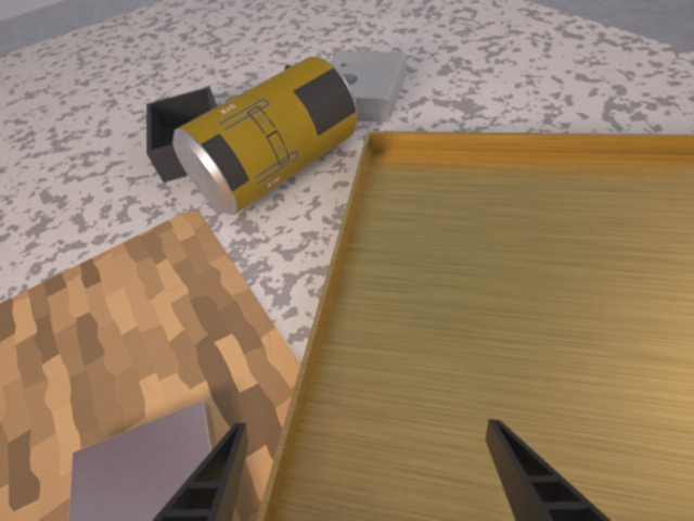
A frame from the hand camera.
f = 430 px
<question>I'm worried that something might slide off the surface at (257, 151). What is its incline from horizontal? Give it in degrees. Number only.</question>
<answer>63</answer>
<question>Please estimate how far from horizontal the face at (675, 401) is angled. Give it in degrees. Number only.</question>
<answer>0</answer>
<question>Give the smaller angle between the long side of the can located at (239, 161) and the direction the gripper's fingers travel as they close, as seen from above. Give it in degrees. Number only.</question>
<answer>43</answer>
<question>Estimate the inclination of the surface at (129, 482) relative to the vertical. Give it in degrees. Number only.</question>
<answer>90</answer>
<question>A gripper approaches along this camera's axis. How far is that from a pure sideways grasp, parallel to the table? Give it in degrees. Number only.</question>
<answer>50</answer>
